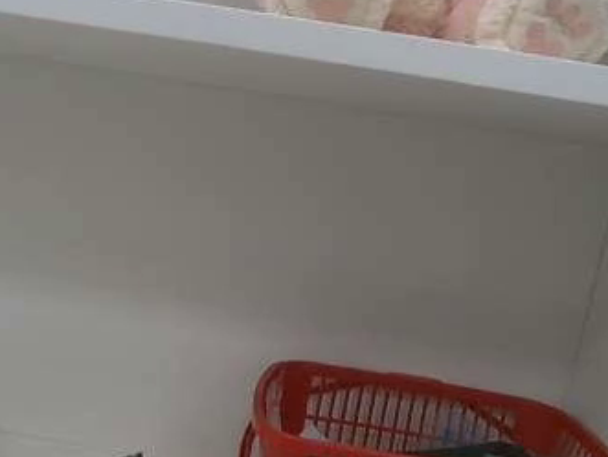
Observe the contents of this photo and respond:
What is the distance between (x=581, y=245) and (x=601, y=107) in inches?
10.26

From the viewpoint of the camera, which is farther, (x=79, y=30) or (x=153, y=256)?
(x=153, y=256)

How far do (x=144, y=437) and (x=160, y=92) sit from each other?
29.6 centimetres

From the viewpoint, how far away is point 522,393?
60.3 cm

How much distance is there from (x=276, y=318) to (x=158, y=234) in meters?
0.121

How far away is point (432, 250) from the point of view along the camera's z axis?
0.595 metres

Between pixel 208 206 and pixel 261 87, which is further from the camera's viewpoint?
pixel 208 206

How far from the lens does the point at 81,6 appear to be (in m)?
0.351

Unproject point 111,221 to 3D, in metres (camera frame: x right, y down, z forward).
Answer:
(-0.162, -0.006, 0.602)

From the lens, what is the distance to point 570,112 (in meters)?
0.399

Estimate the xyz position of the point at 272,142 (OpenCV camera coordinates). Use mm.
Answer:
(-26, -69, 592)

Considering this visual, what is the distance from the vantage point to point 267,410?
0.525 metres

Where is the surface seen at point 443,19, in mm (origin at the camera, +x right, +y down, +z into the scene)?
(83, -124, 445)

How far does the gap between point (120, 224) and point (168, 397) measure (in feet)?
0.508

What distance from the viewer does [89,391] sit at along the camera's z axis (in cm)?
61.5

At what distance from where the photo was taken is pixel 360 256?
59.7cm

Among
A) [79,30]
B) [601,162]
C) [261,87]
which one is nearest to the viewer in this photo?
[79,30]

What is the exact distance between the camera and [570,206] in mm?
589

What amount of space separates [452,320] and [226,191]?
0.215 m

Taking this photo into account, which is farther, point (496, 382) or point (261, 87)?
point (496, 382)

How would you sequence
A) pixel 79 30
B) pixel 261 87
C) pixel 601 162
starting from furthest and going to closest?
pixel 601 162, pixel 261 87, pixel 79 30

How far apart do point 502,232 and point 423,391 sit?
0.146 meters

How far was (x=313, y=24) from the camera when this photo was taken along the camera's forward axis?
0.347 m
